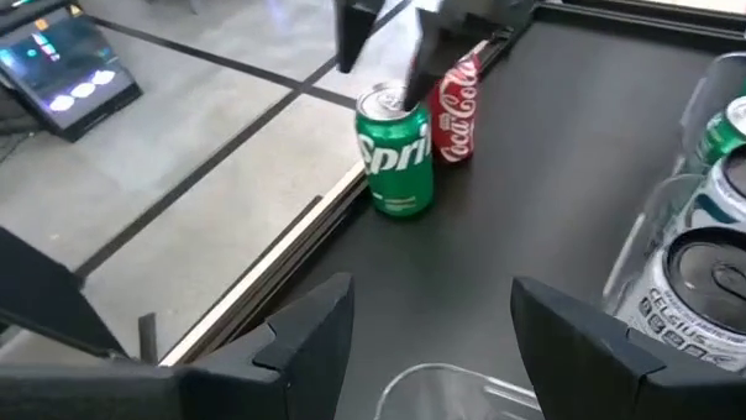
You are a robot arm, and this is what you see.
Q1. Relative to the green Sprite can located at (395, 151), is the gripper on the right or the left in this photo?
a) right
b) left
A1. a)

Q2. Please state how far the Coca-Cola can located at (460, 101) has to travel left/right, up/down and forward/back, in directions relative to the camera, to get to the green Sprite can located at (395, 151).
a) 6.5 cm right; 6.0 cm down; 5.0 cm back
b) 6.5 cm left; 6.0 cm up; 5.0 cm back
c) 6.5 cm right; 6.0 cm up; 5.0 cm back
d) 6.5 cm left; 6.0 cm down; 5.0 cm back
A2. d)

